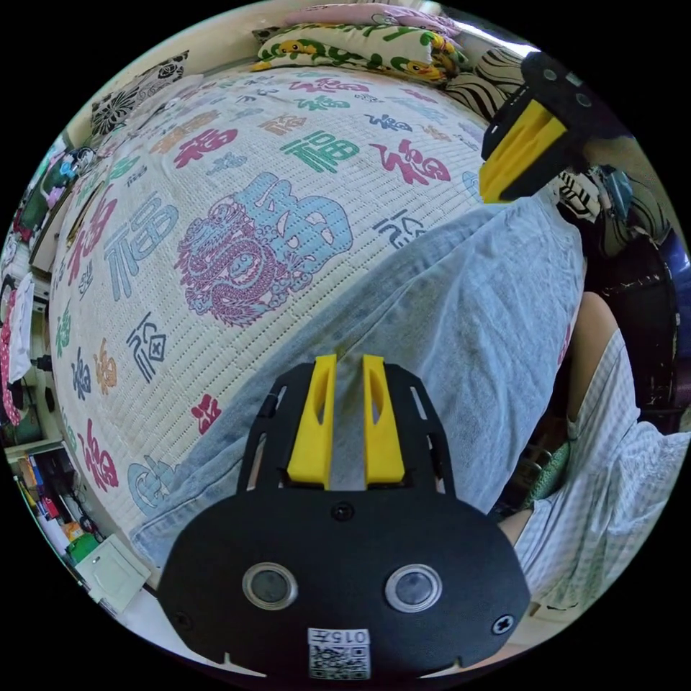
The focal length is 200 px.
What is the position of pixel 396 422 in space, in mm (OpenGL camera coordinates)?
(20, -29, -79)

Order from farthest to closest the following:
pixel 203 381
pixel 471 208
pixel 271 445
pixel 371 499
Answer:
pixel 471 208 → pixel 203 381 → pixel 271 445 → pixel 371 499

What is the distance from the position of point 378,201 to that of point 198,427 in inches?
12.29

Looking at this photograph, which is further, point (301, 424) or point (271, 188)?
point (271, 188)

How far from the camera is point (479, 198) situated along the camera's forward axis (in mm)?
229

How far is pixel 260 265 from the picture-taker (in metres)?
0.18

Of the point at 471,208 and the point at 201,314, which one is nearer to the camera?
the point at 201,314

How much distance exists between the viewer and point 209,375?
0.524 ft

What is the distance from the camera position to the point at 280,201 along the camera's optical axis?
185 mm

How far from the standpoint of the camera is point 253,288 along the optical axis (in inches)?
6.82

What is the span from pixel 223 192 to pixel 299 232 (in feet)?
0.44

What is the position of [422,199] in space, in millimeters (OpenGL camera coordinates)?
(100, 203, -213)

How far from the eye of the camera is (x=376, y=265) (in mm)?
190

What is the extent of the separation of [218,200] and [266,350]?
8.19 inches

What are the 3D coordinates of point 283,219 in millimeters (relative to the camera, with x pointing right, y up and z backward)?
(-68, 141, -183)

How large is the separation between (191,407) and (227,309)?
0.10 m

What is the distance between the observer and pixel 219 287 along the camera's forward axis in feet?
0.56

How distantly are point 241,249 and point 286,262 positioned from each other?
0.05 meters

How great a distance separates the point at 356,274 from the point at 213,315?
0.469ft

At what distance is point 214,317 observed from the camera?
16.5cm

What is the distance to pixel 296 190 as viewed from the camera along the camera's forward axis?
0.615 feet

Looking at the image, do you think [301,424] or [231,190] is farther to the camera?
[231,190]

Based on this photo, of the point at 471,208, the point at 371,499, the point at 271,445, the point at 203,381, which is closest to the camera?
the point at 371,499
